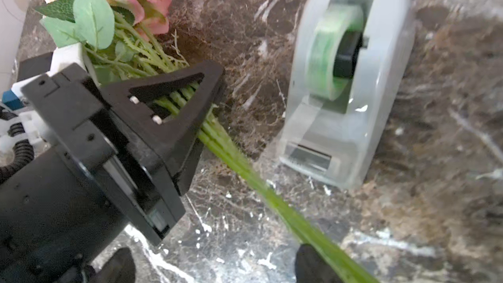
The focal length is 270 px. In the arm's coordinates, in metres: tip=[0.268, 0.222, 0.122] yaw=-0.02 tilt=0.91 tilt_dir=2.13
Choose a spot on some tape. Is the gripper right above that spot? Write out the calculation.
Tape: pixel (343, 16)
Where the gripper would land: (310, 224)
Error right in the image ≈ 0.043 m
Error up in the image ≈ 0.105 m
Image right, in the arm's axes = (cos(yaw), sin(yaw)) = (cos(-0.02), sin(-0.02)) = (1.000, -0.020)
Image up, in the arm's axes = (-sin(yaw), cos(yaw)) = (0.020, 1.000)
Move = error right × image right + error up × image up = 0.043 × (1.000, -0.020) + 0.105 × (0.020, 1.000) = (0.045, 0.104) m
Goal = tip + move = (0.268, 0.222) + (0.045, 0.104) = (0.313, 0.326) m
Distance to move = √(0.045² + 0.104²) = 0.113 m
Lined up (within 0.02 m)? 0.113 ≥ 0.02, so no
